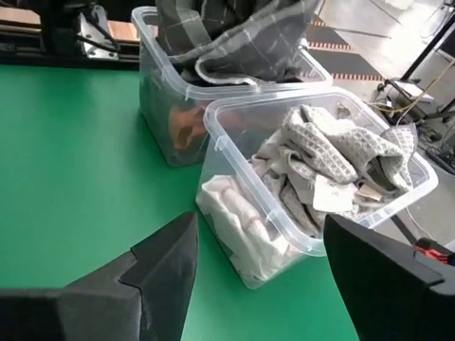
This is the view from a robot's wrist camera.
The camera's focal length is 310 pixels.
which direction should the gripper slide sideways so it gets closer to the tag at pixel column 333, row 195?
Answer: Right.
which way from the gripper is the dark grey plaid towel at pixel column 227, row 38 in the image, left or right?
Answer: Left.
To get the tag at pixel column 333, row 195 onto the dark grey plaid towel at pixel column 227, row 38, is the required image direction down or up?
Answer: Up.
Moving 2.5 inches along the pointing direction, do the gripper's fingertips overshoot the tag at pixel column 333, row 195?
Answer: Nope.
